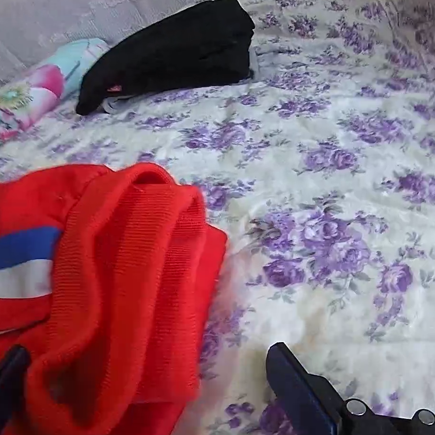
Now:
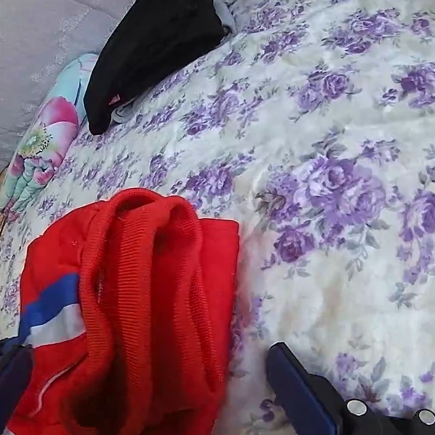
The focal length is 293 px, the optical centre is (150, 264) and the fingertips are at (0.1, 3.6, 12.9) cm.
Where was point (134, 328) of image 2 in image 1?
[136, 303]
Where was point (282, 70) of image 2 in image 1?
[295, 128]
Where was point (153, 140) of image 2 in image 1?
[144, 139]
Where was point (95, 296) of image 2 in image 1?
[94, 259]
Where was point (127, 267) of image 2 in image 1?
[139, 238]
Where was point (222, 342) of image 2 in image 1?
[198, 343]
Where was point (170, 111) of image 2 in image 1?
[169, 120]
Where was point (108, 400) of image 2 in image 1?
[79, 378]
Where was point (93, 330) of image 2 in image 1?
[75, 295]
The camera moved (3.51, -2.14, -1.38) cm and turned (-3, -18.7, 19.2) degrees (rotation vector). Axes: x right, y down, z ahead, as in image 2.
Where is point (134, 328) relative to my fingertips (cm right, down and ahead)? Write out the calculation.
Match in image 1: (136, 303)
Lens distortion: small
With the camera's turn undone = (136, 303) rotated by (3, 18.7, -19.2) degrees = (244, 275)
Disparity in x = 244 − 134 = 110 px
Pixels from centre = 244 − 150 = 94 px
Depth = (focal length × move right − pixels from centre × move ahead) ÷ disparity = (293 × 3.51 − 94 × (-1.38)) ÷ 110 = (1028.43 − (-129.72)) ÷ 110 = 1158.15 ÷ 110 = 10.5 cm
Right of the camera = (x − centre x) × depth ÷ focal length = (134 − 150) × 10.5 ÷ 293 = -0.6 cm
Down from the camera = (y − centre y) × depth ÷ focal length = (328 − 264) × 10.5 ÷ 293 = 2.3 cm
From the fingertips = (right, down, depth) − fingertips = (-0.6, 2.3, 10.5) − (0.1, 3.6, 12.9) = (-0.7, -1.3, -2.4) cm
Between the fingers? no
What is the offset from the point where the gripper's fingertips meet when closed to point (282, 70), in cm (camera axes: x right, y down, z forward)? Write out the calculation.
Match in image 1: (295, 128)
Lens distortion: too large to triangulate
Depth ≈ 17.5 cm
Right of the camera ≈ 10.4 cm
Down from the camera ≈ -15.3 cm
From the fingertips = (right, down, depth) − fingertips = (10.4, -15.3, 17.5) − (0.1, 3.6, 12.9) = (10.3, -18.9, 4.6) cm
Between the fingers? no
